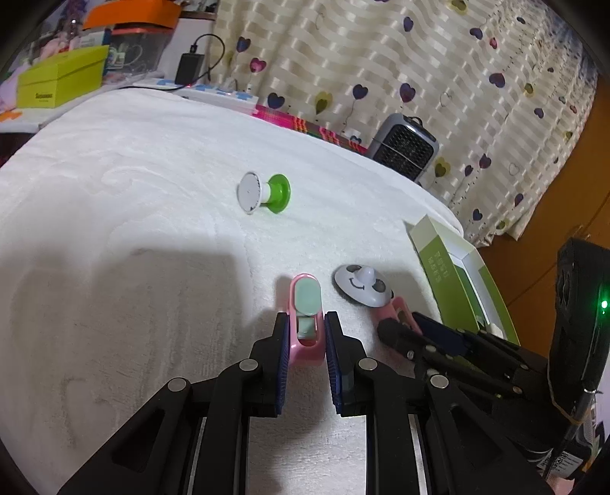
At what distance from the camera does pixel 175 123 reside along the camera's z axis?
21.7 centimetres

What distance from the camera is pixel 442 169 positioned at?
69.0 centimetres

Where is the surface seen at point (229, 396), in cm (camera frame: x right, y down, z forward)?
(-2.3, 4.3, 6.1)

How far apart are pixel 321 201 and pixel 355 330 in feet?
0.452

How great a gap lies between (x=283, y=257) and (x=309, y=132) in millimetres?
361

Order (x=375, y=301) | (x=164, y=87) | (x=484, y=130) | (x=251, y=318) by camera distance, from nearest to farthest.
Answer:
(x=251, y=318)
(x=375, y=301)
(x=164, y=87)
(x=484, y=130)

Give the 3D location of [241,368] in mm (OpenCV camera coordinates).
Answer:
(-22, 40, 76)

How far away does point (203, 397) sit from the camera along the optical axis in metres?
0.064

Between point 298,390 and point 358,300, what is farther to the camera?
point 358,300

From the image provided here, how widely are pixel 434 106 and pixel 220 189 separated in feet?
2.417

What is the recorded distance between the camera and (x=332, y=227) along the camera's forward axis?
21.8 centimetres

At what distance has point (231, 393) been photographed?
6.3 centimetres

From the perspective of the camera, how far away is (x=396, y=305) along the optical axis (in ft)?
0.560

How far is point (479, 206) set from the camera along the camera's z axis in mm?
755

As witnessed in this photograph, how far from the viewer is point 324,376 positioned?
123 millimetres

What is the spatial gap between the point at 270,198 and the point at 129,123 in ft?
0.686

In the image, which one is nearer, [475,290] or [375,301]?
[375,301]

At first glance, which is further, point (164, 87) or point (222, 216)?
point (164, 87)

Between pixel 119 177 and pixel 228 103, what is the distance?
282 mm

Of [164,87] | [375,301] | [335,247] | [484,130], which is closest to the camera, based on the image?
[375,301]

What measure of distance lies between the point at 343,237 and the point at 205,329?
0.486 ft

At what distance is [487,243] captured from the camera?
821mm

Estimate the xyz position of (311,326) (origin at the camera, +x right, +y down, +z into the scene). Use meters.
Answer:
(0.003, 0.034, 0.112)
